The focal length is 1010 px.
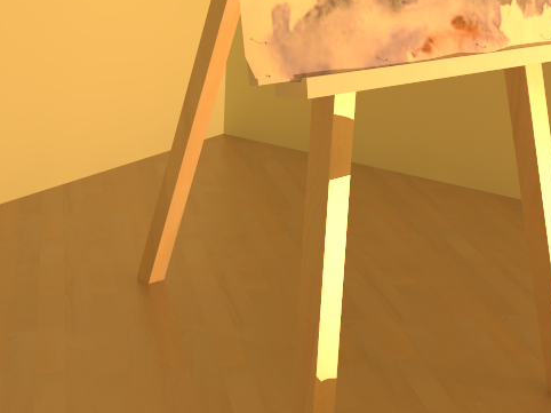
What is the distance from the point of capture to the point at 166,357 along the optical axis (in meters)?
2.21

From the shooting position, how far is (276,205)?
322 cm

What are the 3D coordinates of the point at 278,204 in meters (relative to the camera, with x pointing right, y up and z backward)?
(0.01, 0.01, -3.24)

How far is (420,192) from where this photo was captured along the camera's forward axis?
11.2 feet

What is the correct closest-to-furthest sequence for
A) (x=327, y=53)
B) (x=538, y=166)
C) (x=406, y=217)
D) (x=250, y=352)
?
1. (x=327, y=53)
2. (x=538, y=166)
3. (x=250, y=352)
4. (x=406, y=217)

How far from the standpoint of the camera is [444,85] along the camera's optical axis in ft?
11.4

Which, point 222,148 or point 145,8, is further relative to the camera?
point 222,148

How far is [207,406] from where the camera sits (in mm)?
2021

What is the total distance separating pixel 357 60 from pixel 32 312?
119 centimetres

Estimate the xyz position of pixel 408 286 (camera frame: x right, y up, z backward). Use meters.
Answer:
(0.34, -0.21, -2.66)

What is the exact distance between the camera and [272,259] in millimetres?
2789

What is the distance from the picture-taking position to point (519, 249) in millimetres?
2963

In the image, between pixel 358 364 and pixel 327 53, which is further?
pixel 358 364

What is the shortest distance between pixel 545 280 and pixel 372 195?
1340 millimetres

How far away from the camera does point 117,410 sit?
199cm

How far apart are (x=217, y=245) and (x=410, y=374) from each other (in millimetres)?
840

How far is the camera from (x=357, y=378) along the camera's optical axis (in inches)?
85.6

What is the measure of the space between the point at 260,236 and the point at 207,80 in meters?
0.79

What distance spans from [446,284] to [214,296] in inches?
24.4

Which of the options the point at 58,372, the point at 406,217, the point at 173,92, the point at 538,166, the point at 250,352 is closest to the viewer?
the point at 538,166

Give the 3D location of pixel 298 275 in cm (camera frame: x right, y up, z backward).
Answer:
(6, -18, -269)

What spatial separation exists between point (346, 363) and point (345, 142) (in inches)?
29.6

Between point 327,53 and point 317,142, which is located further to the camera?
point 317,142
